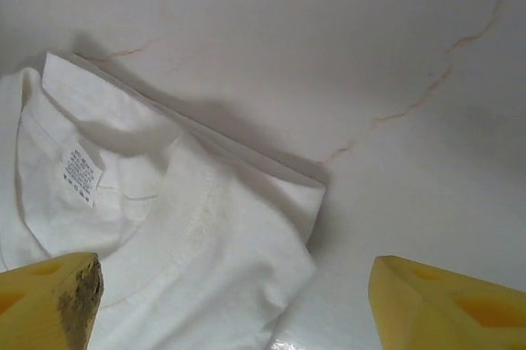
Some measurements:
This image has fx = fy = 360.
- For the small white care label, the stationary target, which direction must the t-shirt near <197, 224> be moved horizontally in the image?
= left
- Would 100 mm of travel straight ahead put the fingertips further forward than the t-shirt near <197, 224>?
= Yes
